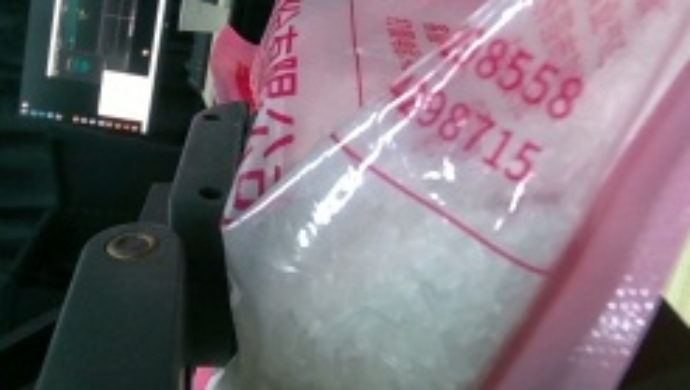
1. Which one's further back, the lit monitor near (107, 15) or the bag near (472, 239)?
the lit monitor
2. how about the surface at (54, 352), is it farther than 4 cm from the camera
yes
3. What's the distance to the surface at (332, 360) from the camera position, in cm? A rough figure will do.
about 7 cm
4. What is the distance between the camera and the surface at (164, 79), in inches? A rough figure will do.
about 70 in
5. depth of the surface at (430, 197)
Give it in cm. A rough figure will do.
about 7 cm
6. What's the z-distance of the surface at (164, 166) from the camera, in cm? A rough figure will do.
about 193 cm
